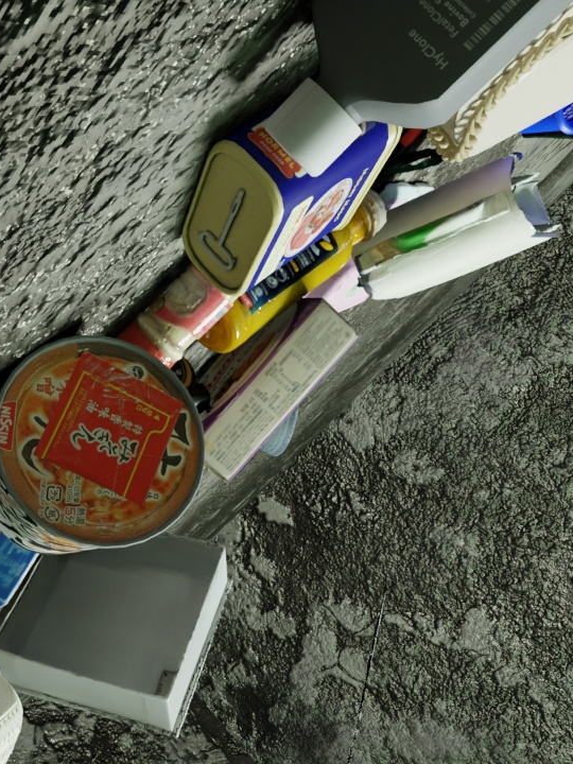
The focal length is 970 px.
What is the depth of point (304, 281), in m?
0.682
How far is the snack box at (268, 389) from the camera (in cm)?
74.8
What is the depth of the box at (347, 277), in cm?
96.4
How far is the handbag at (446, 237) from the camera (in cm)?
78.3
